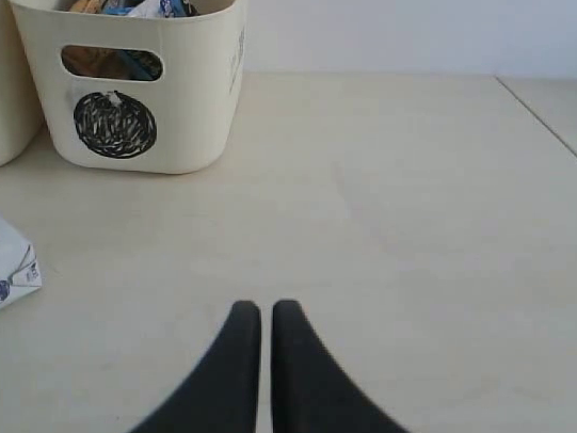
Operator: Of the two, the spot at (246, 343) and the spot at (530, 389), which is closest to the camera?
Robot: spot at (246, 343)
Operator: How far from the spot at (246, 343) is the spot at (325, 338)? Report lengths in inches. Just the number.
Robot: 10.0
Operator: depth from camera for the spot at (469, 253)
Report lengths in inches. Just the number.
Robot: 16.4
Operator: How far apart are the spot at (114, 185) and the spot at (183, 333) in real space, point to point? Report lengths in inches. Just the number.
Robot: 7.0
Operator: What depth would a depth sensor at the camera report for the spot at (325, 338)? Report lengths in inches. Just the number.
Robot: 13.4
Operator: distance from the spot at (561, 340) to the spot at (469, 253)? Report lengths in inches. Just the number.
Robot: 3.5
